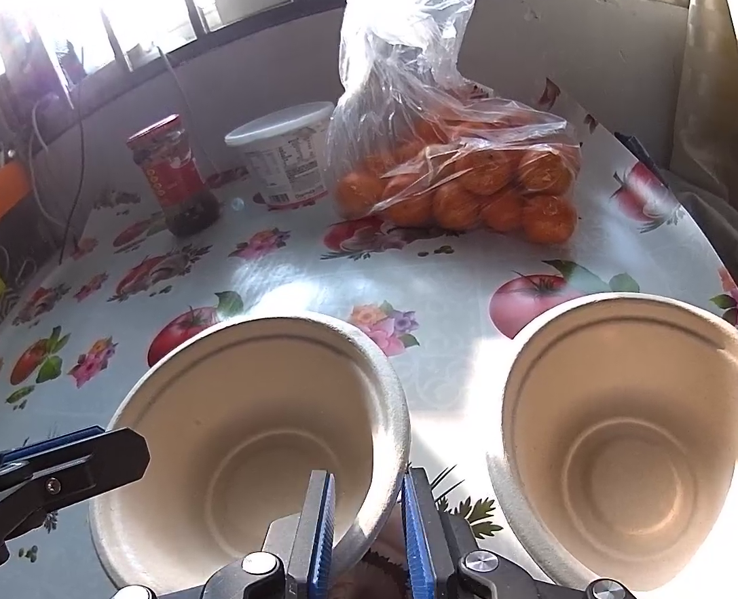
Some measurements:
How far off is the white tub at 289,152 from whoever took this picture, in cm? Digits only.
38.6
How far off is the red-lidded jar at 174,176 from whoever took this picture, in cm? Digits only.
40.6
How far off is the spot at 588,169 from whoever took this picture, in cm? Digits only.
34.4
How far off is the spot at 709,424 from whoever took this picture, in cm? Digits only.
12.8
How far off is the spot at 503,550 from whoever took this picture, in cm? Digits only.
13.2
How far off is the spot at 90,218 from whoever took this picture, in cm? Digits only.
58.1
